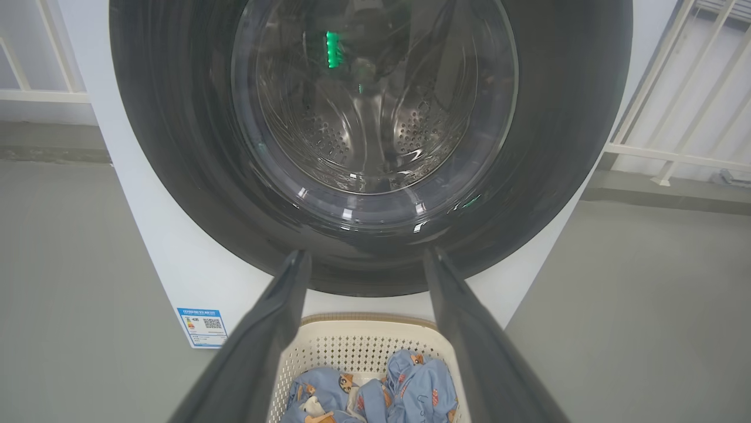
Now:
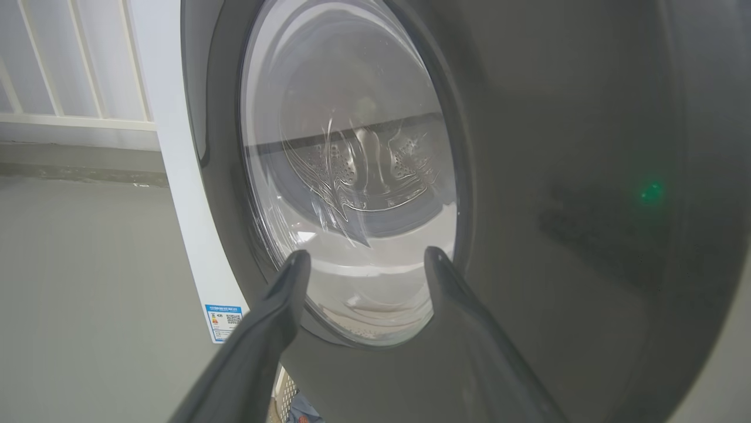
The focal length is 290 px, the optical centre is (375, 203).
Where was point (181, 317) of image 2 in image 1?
[157, 317]
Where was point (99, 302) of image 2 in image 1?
[67, 299]
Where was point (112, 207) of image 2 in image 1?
[87, 191]
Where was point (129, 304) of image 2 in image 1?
[100, 302]
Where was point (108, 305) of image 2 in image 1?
[76, 303]
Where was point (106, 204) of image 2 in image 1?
[80, 188]
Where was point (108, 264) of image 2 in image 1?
[79, 255]
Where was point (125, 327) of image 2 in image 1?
[94, 329]
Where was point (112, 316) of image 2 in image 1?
[80, 316]
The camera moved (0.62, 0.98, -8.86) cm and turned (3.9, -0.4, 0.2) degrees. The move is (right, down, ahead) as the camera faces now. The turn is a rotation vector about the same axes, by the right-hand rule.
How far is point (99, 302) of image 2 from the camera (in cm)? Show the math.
In image 1: (67, 299)
Lens distortion: too large to triangulate
Estimated depth ≈ 64.6 cm
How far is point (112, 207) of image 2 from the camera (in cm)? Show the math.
In image 1: (87, 191)
Lens distortion: too large to triangulate
Estimated depth ≈ 99.2 cm
